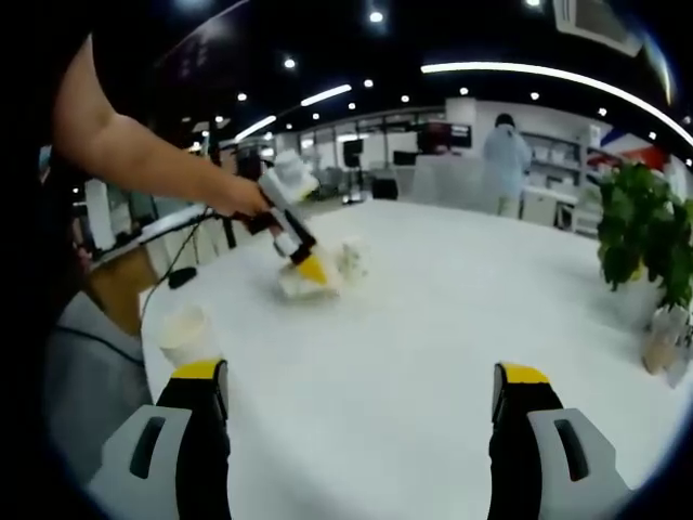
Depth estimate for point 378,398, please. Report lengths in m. 0.22 m from the camera.
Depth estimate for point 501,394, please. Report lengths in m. 0.07 m from the camera.
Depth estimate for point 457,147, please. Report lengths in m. 2.54 m from the camera.
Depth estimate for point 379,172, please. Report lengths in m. 4.76 m from the camera.
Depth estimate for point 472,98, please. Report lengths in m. 3.50 m from the camera.
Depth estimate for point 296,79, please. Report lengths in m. 3.19 m from the camera.
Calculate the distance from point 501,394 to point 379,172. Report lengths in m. The distance is about 5.14 m.
